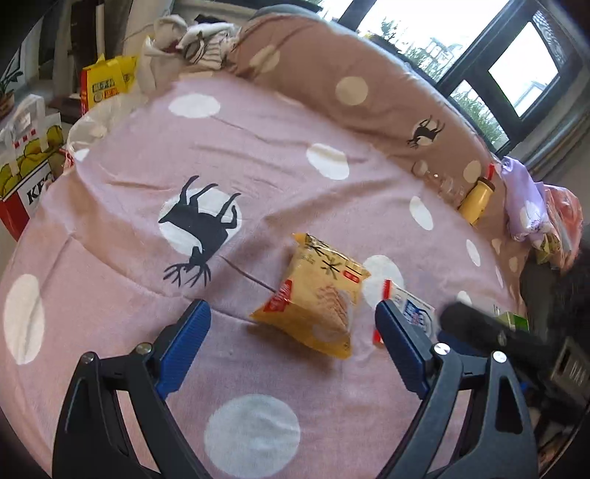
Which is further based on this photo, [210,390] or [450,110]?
[450,110]

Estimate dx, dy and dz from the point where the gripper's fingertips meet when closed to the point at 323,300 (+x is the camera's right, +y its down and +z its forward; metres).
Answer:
(0.020, 0.008, 0.027)

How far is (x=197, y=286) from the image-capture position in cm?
14.5

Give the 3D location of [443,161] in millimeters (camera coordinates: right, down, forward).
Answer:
(368, -199, 450)

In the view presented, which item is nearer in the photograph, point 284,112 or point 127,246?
point 127,246

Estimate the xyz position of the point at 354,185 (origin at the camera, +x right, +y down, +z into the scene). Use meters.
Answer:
(0.079, -0.075, 0.290)

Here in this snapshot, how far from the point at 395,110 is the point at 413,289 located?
0.384 meters

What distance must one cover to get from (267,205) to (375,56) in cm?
42.5

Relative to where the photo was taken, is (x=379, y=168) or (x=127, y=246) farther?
(x=379, y=168)

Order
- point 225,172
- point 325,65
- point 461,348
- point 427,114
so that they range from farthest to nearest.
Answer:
point 427,114
point 325,65
point 225,172
point 461,348

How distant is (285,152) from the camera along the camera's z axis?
26.2 centimetres

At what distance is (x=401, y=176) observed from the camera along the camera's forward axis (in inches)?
14.98

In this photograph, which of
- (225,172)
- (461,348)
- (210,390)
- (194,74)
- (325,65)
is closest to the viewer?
(210,390)

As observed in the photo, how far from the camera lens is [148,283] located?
129mm

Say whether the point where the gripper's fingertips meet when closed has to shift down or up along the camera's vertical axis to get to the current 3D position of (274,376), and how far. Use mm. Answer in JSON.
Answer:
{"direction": "down", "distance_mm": 61}

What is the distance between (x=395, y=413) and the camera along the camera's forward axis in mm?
153

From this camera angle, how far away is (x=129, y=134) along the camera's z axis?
0.583 feet

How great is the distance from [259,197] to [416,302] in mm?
203

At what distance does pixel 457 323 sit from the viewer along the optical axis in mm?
93

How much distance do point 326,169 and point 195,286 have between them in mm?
213

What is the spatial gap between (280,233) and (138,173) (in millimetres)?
146

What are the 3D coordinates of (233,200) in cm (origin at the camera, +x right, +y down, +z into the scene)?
(-5.6, -3.7, 19.7)

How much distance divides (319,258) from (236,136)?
0.573ft

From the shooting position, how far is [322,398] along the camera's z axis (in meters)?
0.143

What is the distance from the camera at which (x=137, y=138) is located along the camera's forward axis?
0.589ft

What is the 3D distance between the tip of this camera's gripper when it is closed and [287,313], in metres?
0.026

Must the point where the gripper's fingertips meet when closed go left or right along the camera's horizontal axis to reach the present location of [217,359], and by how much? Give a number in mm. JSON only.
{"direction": "left", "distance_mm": 52}
